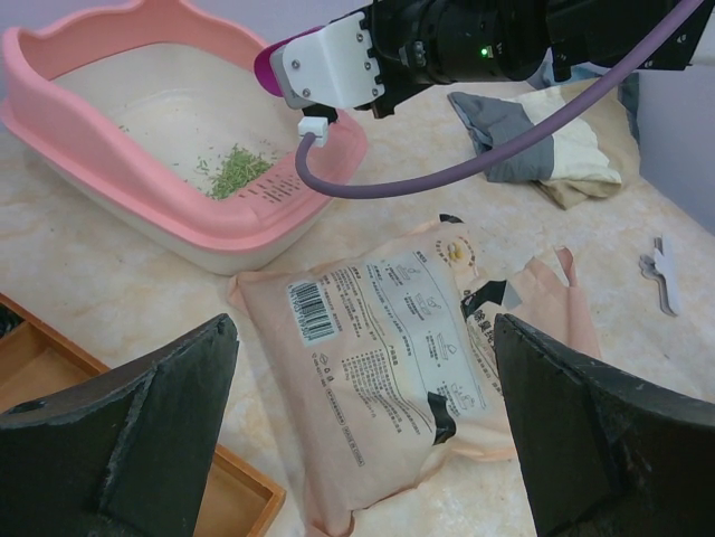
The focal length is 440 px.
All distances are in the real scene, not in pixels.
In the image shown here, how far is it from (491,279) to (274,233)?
0.279 meters

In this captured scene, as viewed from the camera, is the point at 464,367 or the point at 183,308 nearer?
the point at 464,367

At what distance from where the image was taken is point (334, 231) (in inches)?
21.46

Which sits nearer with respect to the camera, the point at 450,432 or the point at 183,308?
the point at 450,432

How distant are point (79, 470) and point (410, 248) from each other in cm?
40.5

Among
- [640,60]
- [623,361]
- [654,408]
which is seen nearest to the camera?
[654,408]

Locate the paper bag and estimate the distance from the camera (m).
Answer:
[391,324], 0.395 m

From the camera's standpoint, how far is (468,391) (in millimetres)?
393

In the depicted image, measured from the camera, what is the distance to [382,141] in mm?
679

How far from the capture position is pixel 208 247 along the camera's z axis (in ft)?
1.299

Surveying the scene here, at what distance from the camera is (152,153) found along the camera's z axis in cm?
56.7

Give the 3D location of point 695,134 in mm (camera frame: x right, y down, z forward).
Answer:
(555, -224, 721)

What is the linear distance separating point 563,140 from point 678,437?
69.8 cm

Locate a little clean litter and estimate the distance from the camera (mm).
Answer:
[237, 170], 574 mm

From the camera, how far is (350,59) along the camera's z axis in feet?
1.011

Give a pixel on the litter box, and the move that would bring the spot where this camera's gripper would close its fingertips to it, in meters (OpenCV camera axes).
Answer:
(135, 180), offset (-0.210, -0.100, 0.248)

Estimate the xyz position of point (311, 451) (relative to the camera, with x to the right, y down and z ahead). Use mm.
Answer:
(-41, 144, 344)

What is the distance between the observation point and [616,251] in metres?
0.617

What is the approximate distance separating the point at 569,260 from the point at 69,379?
47.8 cm

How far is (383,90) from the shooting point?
13.26 inches
